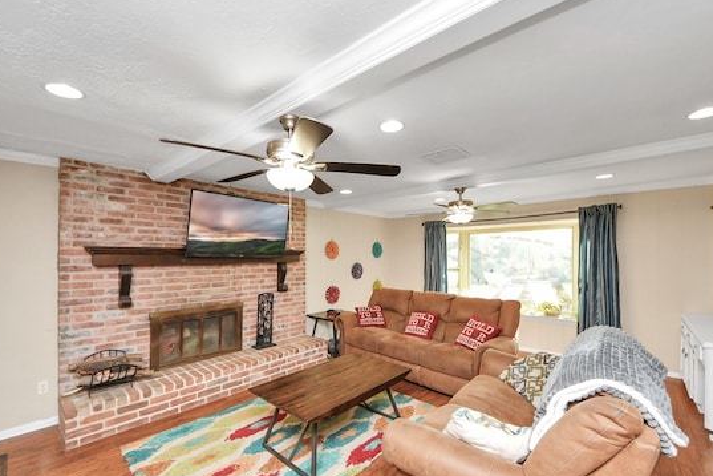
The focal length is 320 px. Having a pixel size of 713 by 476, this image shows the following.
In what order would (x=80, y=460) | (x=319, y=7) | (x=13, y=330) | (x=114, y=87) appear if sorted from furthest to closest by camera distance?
(x=13, y=330) > (x=80, y=460) > (x=114, y=87) > (x=319, y=7)

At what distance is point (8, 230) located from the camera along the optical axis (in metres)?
2.54

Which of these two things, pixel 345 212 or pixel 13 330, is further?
pixel 345 212

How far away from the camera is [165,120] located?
2160 mm

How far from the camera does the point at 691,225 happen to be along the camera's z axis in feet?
13.1

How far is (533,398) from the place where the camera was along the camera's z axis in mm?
2356

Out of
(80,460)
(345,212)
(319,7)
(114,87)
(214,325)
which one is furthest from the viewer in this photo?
(345,212)

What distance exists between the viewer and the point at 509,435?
149 cm

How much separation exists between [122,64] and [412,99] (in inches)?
58.9

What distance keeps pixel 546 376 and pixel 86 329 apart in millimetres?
3901

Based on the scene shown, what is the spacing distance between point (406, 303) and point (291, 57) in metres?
3.42

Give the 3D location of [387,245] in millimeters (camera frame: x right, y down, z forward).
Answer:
(612, 172, 6822)

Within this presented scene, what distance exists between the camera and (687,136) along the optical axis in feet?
8.48

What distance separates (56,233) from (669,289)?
260 inches

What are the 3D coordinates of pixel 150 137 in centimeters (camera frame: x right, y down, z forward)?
(-158, -76, 244)

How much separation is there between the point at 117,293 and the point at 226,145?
198 cm

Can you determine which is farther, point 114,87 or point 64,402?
point 64,402

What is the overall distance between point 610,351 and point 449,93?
1.63 metres

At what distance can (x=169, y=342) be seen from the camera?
10.9ft

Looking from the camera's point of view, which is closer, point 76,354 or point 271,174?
point 271,174

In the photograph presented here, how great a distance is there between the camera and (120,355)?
2.99 meters

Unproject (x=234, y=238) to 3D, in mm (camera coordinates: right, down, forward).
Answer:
(-1472, 16, 3802)

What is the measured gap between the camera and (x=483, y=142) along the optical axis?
2644mm
